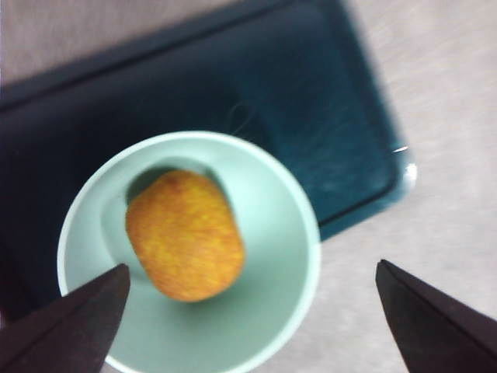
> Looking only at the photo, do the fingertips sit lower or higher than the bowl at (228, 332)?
Higher
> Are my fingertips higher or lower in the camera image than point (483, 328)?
Higher
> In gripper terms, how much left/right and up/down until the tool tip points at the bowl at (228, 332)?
Left by 0.015 m / down by 0.071 m
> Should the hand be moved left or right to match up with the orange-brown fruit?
Left
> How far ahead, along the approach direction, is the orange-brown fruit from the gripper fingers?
Approx. 0.055 m
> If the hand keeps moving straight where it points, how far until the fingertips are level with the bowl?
Approx. 0.048 m
